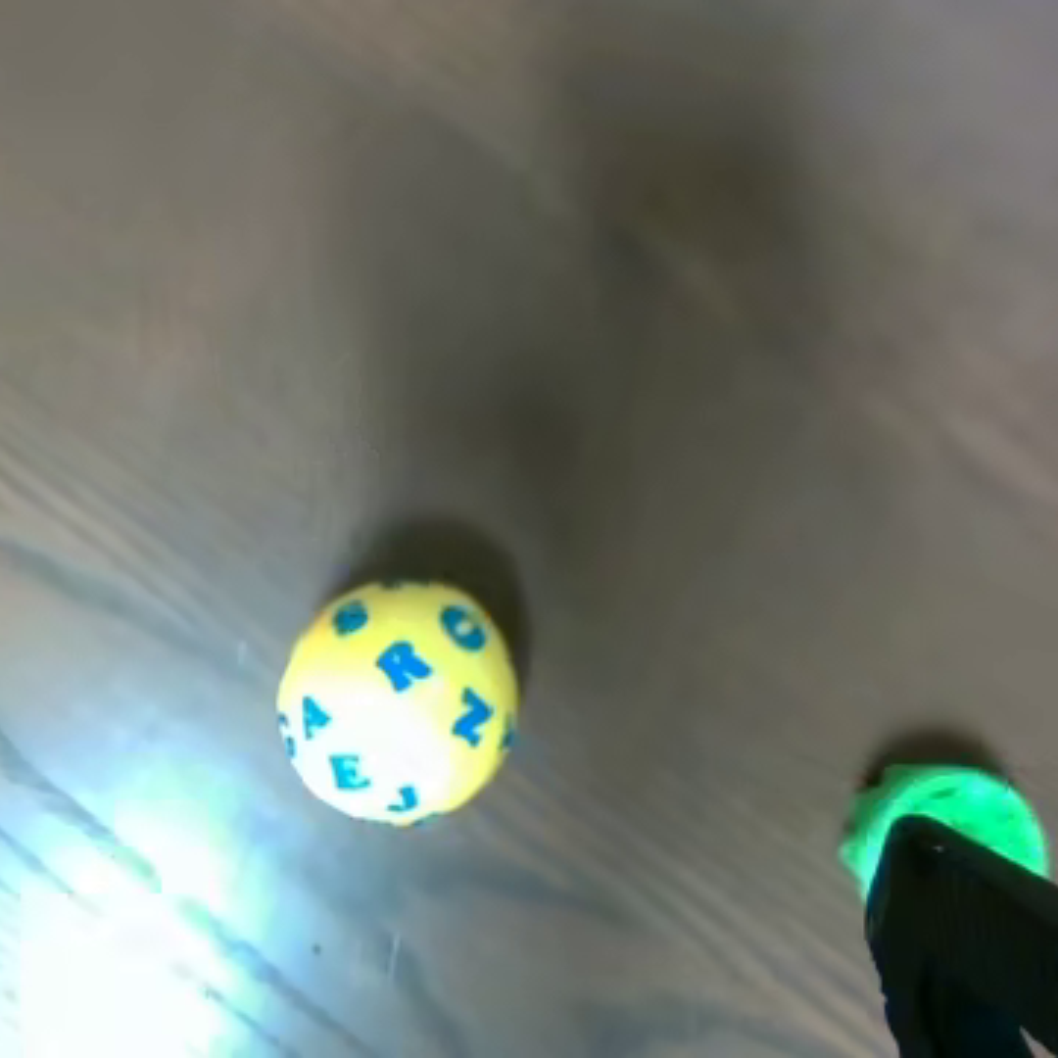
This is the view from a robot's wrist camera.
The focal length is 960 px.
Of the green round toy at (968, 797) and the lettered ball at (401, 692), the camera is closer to the lettered ball.
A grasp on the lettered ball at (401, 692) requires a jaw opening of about 6.3 cm.
